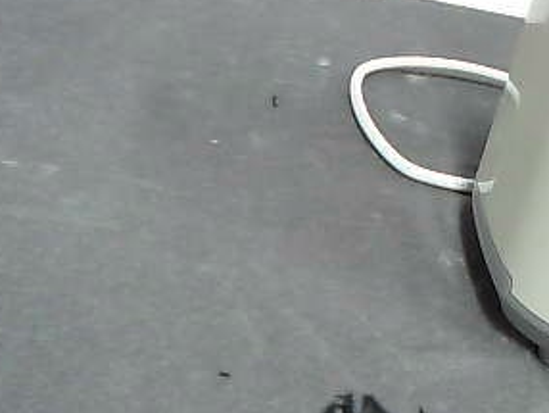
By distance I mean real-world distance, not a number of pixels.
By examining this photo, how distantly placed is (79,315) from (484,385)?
0.506 feet

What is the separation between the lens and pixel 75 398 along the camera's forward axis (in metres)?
0.291

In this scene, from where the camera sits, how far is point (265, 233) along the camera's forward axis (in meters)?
0.395

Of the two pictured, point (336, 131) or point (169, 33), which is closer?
point (336, 131)

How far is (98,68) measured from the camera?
1.699ft

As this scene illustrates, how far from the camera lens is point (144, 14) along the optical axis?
605 mm

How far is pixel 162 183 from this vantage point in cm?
41.9

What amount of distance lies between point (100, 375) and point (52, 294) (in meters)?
0.048

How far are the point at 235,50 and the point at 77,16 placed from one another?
102mm

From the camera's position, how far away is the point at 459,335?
35.0 centimetres

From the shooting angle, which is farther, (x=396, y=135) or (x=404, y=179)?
(x=396, y=135)

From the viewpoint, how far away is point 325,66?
1.912ft

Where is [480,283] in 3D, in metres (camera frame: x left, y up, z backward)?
(-0.093, -0.035, -0.385)

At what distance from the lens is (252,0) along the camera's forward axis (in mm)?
672

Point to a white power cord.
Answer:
(379, 145)

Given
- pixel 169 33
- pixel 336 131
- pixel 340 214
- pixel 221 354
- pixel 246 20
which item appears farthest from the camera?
pixel 246 20

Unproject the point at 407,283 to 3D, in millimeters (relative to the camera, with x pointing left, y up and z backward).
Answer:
(-58, -34, -377)

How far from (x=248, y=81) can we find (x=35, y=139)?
149 millimetres
